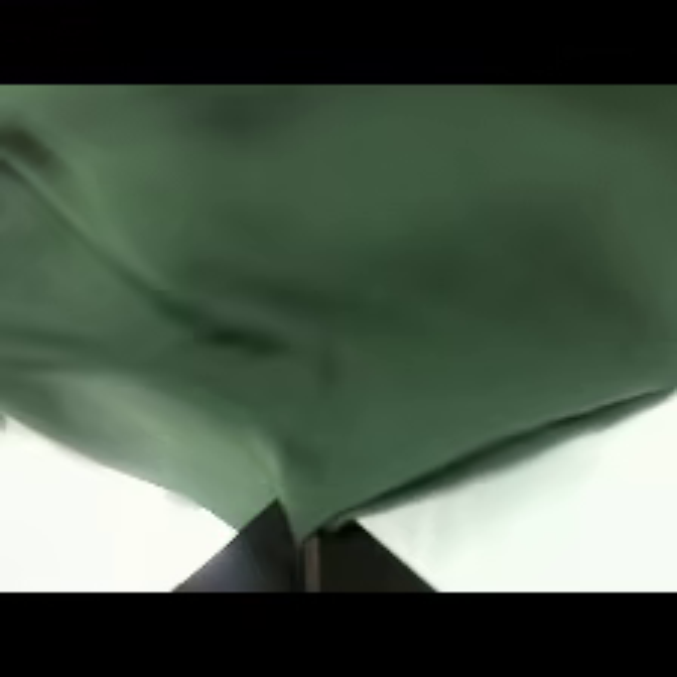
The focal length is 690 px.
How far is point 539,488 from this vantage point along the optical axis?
0.287 m

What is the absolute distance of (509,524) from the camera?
11.70 inches

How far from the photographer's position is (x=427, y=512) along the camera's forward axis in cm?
31.9

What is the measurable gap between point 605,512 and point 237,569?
0.620ft

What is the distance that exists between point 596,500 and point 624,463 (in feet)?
0.061

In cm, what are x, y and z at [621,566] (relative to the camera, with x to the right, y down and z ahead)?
(12.8, 7.5, 27.2)

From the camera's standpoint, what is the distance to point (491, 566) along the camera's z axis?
0.999ft

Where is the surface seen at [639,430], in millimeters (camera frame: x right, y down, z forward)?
(130, 21, 261)

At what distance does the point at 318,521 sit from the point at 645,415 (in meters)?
0.155

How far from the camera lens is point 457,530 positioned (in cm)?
31.2

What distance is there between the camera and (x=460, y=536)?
31.2 centimetres

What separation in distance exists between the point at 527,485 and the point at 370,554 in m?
0.165

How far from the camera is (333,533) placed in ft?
0.524

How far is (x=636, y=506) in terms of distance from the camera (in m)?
0.265

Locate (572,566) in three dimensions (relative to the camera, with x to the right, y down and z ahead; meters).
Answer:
(0.114, 0.078, 0.283)

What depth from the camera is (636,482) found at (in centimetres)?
26.4
